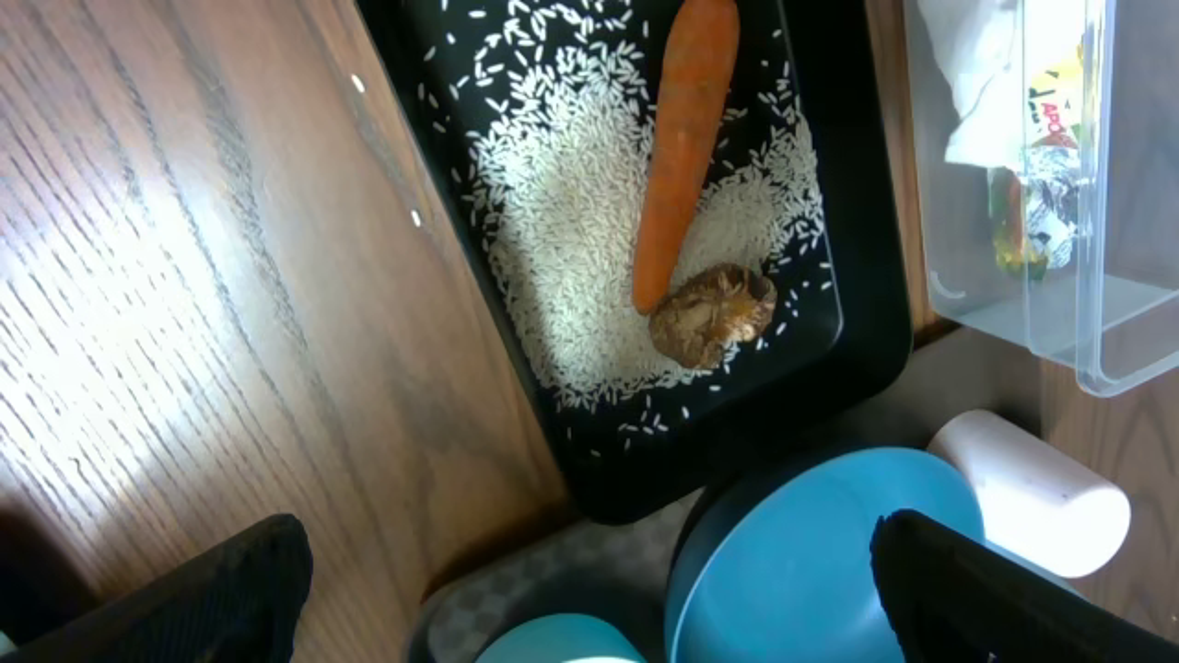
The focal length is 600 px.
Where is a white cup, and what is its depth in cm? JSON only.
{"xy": [1054, 507], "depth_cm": 31.5}
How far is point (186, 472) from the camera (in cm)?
24.9
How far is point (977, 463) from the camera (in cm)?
35.6
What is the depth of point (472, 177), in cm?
24.6
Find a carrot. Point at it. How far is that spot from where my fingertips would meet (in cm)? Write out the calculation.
Where the fingertips would meet: at (588, 545), depth ≈ 9.5 cm
Carrot: at (706, 30), depth ≈ 23.4 cm
Forward = object depth - fingertip depth = 23.4 - 9.5 = 13.9 cm
Right of the fingertips ≈ 4.5 cm
Down from the fingertips ≈ -15.3 cm
Distance = √(forward² + right² + down²) = √(13.9² + 4.5² + (-15.3)²) = 21.2 cm
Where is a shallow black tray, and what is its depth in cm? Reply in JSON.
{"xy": [820, 371], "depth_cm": 32.8}
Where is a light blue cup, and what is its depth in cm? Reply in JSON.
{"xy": [586, 634], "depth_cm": 30.6}
